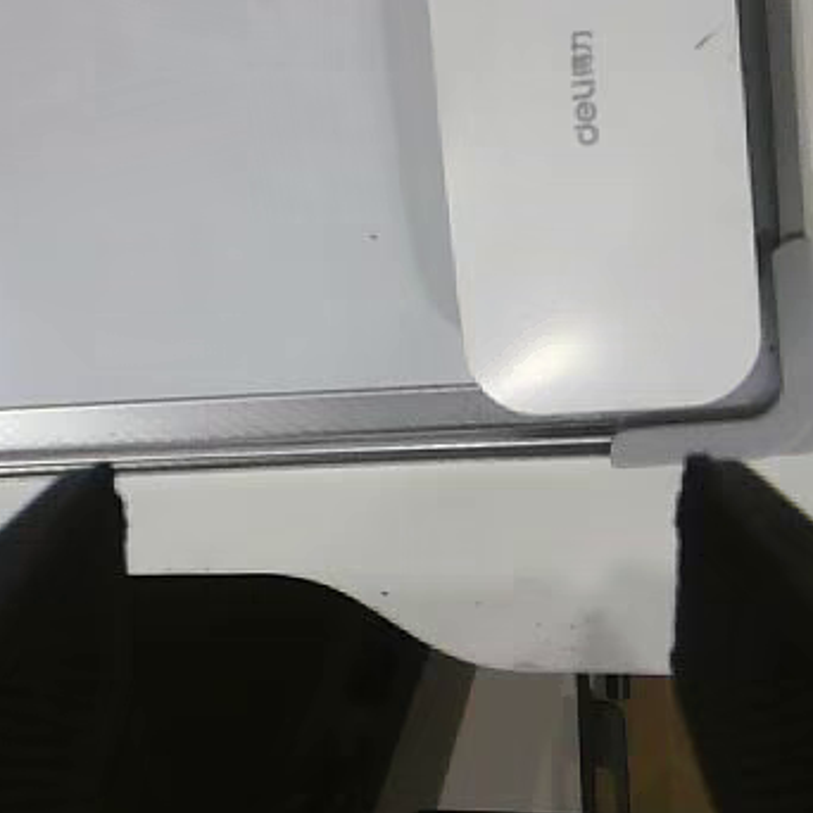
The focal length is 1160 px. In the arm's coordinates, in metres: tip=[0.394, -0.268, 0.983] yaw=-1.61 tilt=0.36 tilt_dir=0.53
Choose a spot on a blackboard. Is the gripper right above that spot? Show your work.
Blackboard: pixel (117, 440)
Where the gripper would land: (506, 332)
Offset right in the image ≈ -0.104 m
Offset up in the image ≈ -0.036 m
Image right, in the arm's axes = (cos(yaw), sin(yaw)) = (cos(-1.61), sin(-1.61)) = (-0.039, -0.999)
Image up, in the arm's axes = (-sin(yaw), cos(yaw)) = (0.999, -0.039)
Move = offset right * image right + offset up * image up = -0.104 * (-0.039, -0.999) + (-0.036) * (0.999, -0.039) = (-0.032, 0.105) m
Target = tip + move = (0.394, -0.268) + (-0.032, 0.105) = (0.362, -0.163) m
Distance to move = sqrt((-0.032)^2 + 0.105^2) = 0.110 m
Lined up (within 0.02 m)? 0.110 >= 0.02, so no
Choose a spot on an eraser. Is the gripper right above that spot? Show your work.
Eraser: pixel (595, 89)
Where the gripper would land: (506, 332)
Offset right in the image ≈ 0.018 m
Offset up in the image ≈ 0.052 m
Image right, in the arm's axes = (cos(yaw), sin(yaw)) = (cos(-1.61), sin(-1.61)) = (-0.039, -0.999)
Image up, in the arm's axes = (-sin(yaw), cos(yaw)) = (0.999, -0.039)
Move = offset right * image right + offset up * image up = 0.018 * (-0.039, -0.999) + 0.052 * (0.999, -0.039) = (0.051, -0.020) m
Target = tip + move = (0.394, -0.268) + (0.051, -0.020) = (0.445, -0.288) m
Distance to move = sqrt(0.051^2 + (-0.020)^2) = 0.055 m
Lined up (within 0.02 m)? 0.055 >= 0.02, so no
